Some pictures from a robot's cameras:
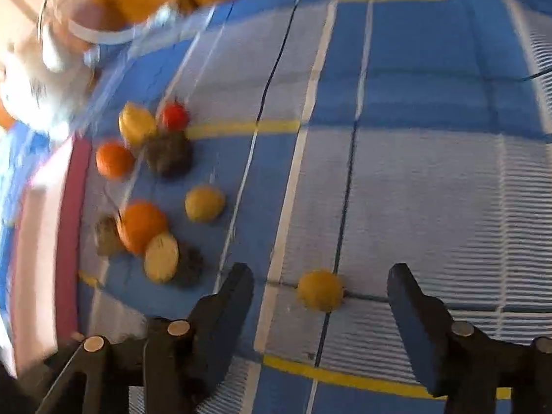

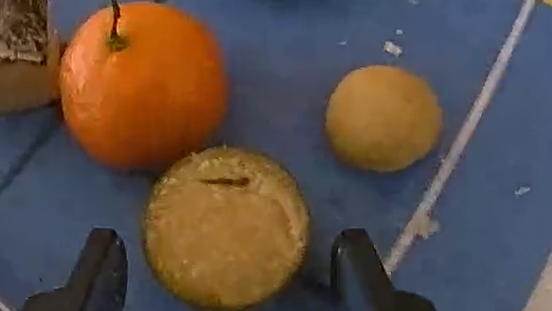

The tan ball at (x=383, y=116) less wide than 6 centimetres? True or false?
true
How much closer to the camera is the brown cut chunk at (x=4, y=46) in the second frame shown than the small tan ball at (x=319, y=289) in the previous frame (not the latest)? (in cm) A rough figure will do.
2 centimetres
